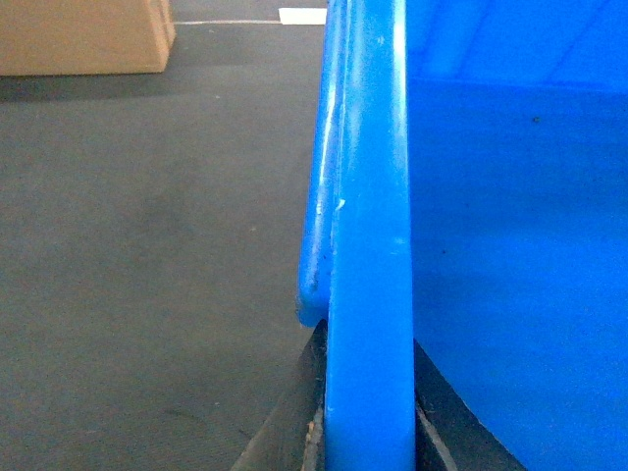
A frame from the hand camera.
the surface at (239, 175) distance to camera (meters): 0.578
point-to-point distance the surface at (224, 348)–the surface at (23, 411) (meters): 0.179
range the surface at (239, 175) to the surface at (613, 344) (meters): 0.481
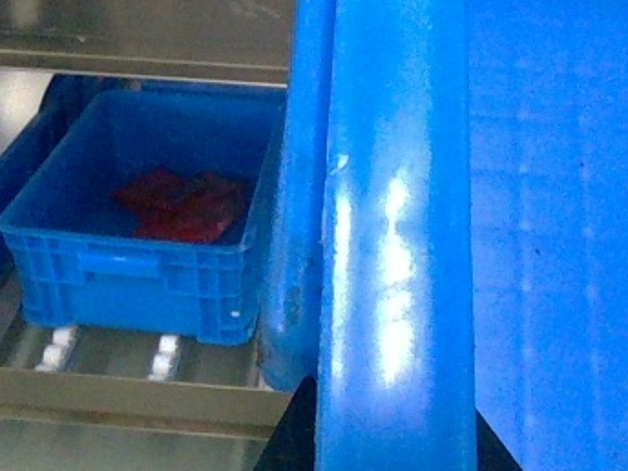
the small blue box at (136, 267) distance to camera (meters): 0.874
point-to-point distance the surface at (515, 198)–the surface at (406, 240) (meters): 0.187
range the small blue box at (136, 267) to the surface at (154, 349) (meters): 0.138
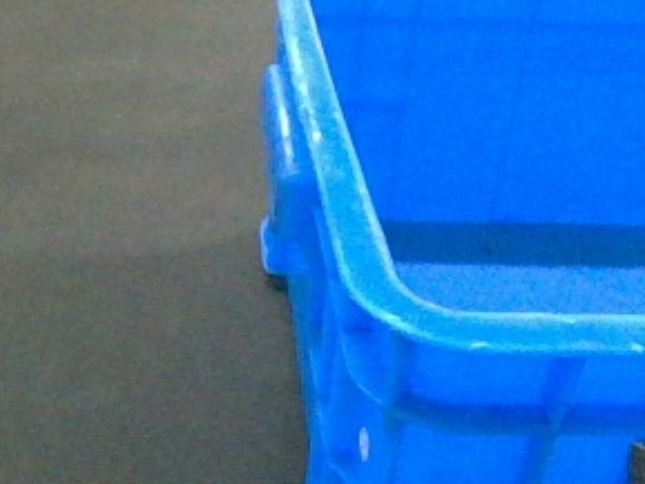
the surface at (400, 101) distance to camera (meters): 0.531
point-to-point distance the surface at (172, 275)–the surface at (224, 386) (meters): 0.108
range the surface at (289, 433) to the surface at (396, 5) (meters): 0.239
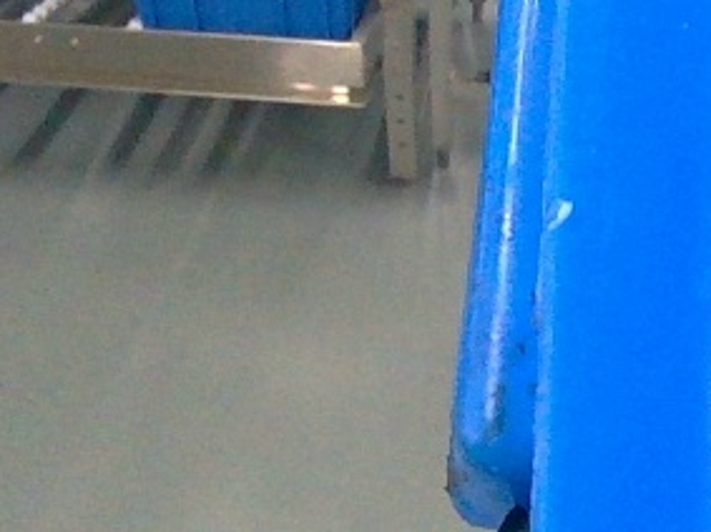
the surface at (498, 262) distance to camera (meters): 0.084
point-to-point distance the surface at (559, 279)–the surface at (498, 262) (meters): 0.010
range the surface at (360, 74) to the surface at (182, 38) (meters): 0.257
